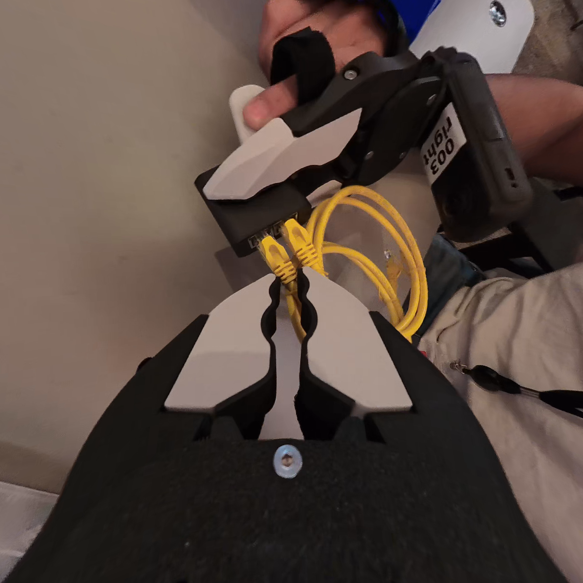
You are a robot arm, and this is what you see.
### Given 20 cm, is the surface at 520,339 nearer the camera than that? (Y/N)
N

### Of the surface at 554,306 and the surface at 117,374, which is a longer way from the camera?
The surface at 554,306

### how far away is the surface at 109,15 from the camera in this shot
19.7 cm

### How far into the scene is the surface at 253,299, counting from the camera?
10.1 cm

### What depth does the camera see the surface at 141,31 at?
20.5 cm

